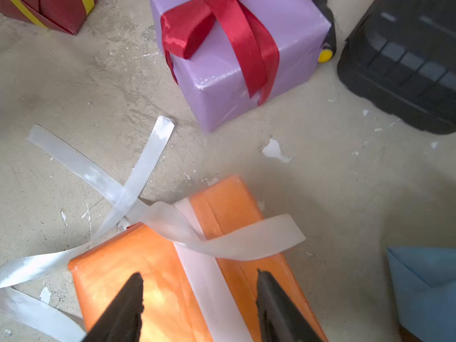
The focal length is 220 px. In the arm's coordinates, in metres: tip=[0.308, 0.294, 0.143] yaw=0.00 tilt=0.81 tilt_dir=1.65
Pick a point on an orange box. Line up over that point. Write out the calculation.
Orange box: pixel (175, 333)
Where the gripper would land: (206, 271)
Error right in the image ≈ -0.019 m
Error up in the image ≈ -0.032 m
Image right, in the arm's axes = (cos(yaw), sin(yaw)) = (cos(0.00), sin(0.00)) = (1.000, 0.000)
Image up, in the arm's axes = (-sin(yaw), cos(yaw)) = (0.000, 1.000)
Move = error right * image right + error up * image up = -0.019 * (1.000, 0.000) + (-0.032) * (0.000, 1.000) = (-0.019, -0.032) m
Goal = tip + move = (0.308, 0.294) + (-0.019, -0.032) = (0.289, 0.262) m
Length of the move = sqrt((-0.019)^2 + (-0.032)^2) = 0.037 m
Already lined up (within 0.02 m)? 0.037 >= 0.02, so no
